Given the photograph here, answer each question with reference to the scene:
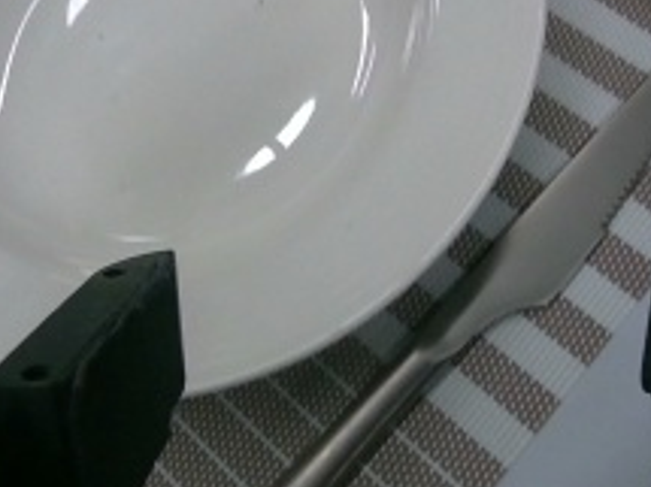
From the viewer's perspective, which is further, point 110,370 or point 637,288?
point 637,288

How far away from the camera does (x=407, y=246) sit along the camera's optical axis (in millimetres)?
158

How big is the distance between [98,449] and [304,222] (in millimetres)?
108

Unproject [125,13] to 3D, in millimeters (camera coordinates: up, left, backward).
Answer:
(75, 65, -217)

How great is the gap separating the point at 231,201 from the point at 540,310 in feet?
0.30

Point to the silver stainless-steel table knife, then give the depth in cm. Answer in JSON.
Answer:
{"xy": [507, 273], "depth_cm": 18.2}

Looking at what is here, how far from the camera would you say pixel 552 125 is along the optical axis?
0.19 m

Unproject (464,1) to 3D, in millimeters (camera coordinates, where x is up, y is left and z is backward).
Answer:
(65, -38, -175)

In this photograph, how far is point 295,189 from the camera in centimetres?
18.7

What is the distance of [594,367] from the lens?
0.17 metres

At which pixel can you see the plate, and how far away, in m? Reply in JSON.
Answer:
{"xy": [174, 107], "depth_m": 0.207}

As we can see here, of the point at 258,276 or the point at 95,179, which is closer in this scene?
the point at 258,276

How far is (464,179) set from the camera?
160 mm

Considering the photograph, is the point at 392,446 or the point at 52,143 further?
the point at 52,143

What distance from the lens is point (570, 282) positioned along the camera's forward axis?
18.0 cm

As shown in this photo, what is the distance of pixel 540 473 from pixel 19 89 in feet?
0.62

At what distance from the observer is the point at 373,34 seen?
195mm

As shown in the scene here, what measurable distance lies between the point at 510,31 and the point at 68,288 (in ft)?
0.43

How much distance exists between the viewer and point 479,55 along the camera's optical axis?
6.68 inches
